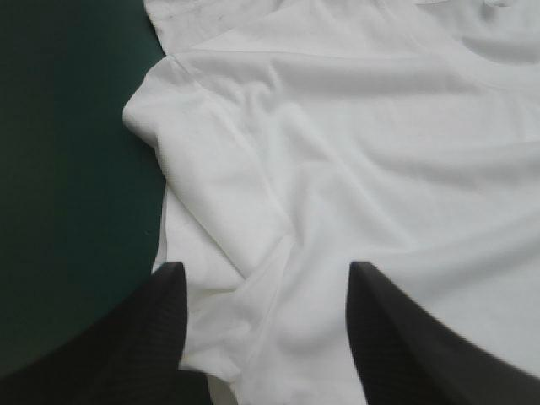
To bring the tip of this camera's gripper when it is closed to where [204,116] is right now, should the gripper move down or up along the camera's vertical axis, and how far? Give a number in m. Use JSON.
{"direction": "up", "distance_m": 0.075}

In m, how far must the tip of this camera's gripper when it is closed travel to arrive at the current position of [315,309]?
0.120

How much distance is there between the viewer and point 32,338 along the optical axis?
0.230 m

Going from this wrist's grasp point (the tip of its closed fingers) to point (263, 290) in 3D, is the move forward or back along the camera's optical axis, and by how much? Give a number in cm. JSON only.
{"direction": "forward", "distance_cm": 10.0}

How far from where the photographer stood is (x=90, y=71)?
0.943 feet

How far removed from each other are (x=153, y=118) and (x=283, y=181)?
0.300ft

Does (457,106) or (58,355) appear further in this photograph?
(457,106)

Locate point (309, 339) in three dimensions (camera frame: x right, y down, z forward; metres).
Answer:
(0.023, 0.085, 0.225)

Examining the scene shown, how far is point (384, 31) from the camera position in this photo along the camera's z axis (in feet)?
1.023

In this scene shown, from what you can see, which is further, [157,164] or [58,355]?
[157,164]

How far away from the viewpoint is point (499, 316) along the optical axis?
244 mm

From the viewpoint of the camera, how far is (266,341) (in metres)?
0.220

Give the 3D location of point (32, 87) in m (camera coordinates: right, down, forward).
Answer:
(-0.156, -0.063, 0.281)

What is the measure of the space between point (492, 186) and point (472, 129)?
0.041 meters

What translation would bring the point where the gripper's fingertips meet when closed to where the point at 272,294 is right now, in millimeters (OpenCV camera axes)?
(1, 28, 98)

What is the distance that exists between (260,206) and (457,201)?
12.7 centimetres

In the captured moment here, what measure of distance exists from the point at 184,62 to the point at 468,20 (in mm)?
218

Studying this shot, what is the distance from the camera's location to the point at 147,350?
8.5 centimetres

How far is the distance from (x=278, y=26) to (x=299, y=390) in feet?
0.791

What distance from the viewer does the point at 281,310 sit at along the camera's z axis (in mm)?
226

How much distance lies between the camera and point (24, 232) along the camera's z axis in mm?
248

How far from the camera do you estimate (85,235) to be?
0.820ft

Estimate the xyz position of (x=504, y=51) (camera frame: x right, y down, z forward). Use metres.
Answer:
(0.178, -0.098, 0.316)

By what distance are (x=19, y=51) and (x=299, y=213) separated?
0.727 ft
